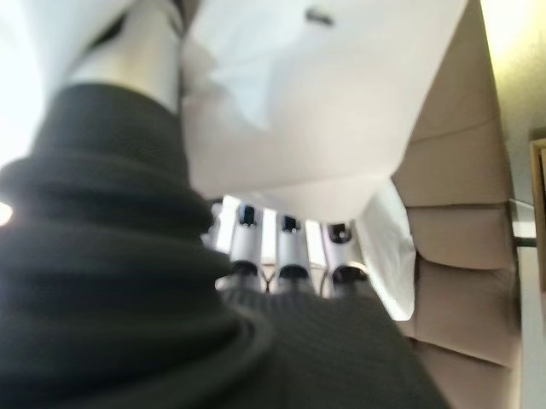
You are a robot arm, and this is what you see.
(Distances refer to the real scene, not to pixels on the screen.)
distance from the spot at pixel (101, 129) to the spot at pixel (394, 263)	646 millimetres
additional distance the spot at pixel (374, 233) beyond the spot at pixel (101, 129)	450 millimetres
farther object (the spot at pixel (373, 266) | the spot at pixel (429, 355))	the spot at pixel (429, 355)
